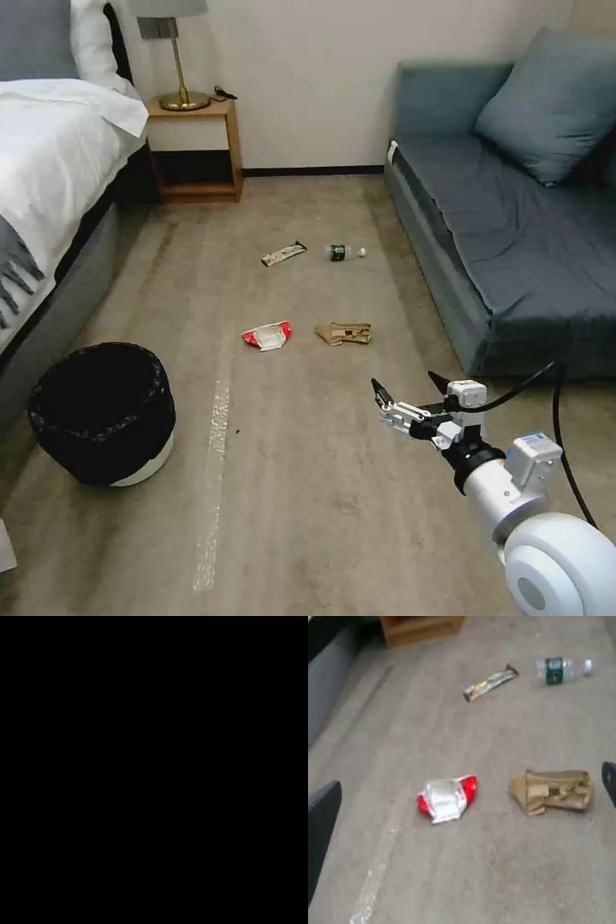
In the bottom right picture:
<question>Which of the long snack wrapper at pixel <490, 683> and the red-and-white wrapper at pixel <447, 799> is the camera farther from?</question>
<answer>The long snack wrapper sits farther back.</answer>
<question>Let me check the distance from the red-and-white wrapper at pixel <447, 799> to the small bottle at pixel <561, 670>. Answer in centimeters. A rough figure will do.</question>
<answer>Estimated: 53 centimeters.</answer>
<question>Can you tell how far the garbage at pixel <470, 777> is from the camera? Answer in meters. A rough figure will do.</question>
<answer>The garbage at pixel <470, 777> sits about 0.84 meters away.</answer>
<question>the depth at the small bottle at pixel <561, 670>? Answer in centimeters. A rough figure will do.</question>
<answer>I'd say 106 centimeters.</answer>
